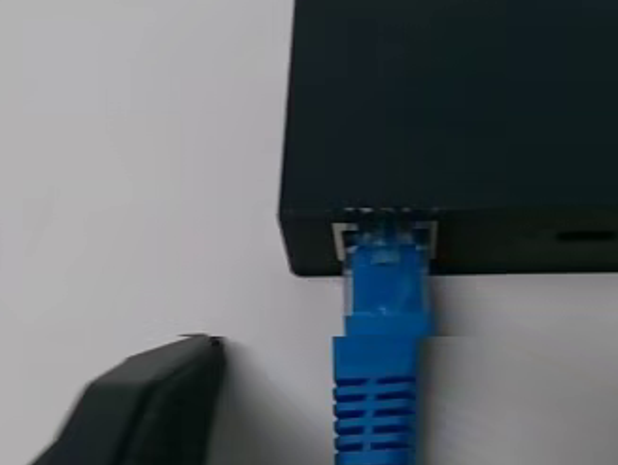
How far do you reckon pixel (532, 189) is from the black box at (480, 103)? ~15 millimetres
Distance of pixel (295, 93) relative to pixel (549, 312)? ~46 millimetres
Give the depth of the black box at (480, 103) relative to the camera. ~100 millimetres
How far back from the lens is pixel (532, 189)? ~93 millimetres
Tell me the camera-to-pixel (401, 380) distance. ~89 millimetres
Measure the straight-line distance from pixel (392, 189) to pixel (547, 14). ~37 millimetres
